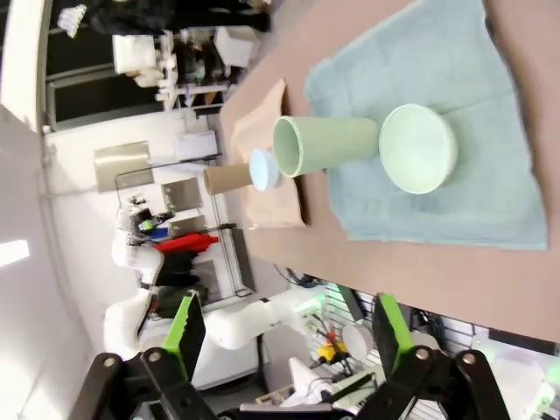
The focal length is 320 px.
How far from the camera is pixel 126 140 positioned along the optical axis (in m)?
3.941

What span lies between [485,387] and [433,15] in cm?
41.9

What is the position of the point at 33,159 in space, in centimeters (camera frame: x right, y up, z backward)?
(-317.7, 70.8, -316.4)

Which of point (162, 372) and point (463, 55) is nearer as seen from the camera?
point (162, 372)

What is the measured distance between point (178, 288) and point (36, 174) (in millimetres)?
2517

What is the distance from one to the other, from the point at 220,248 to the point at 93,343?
95.82 inches

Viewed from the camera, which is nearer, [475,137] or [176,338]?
[176,338]

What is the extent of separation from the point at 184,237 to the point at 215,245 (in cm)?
46.7

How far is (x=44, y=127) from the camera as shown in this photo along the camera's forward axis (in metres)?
3.425

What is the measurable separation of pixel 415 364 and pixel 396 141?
1.197 ft

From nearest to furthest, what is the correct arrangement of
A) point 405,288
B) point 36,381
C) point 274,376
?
1. point 405,288
2. point 36,381
3. point 274,376

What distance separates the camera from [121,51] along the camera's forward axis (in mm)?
2576

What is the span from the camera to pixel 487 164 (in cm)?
33.1

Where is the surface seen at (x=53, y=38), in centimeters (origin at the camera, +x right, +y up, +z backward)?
(-321.5, 248.7, -315.9)

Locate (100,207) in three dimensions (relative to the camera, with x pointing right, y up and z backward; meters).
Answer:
(-2.465, 0.096, -3.857)

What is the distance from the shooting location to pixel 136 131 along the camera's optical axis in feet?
13.063

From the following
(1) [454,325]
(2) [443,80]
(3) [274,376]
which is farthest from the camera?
(3) [274,376]

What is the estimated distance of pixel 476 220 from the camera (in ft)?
1.178

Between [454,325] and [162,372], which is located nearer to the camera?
[162,372]

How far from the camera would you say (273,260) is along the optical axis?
1045mm

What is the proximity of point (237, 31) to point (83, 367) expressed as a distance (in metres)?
4.550

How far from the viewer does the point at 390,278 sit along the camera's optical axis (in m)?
0.551

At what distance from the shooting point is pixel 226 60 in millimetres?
2500
